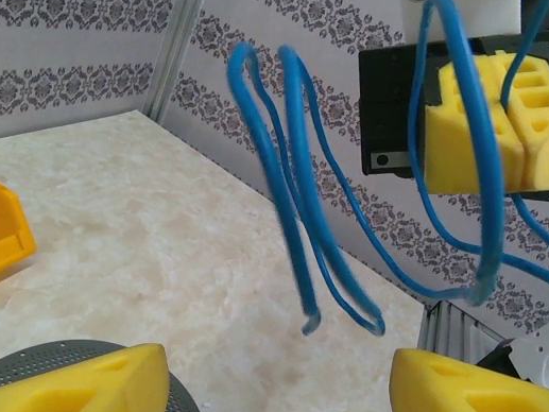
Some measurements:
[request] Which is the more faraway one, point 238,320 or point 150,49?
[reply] Point 150,49
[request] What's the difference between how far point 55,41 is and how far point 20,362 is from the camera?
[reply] Approx. 30.8 centimeters
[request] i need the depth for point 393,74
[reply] Approx. 19.6 centimeters
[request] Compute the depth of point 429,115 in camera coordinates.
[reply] Approx. 14.9 centimeters
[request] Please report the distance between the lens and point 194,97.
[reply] Approx. 89.2 centimeters
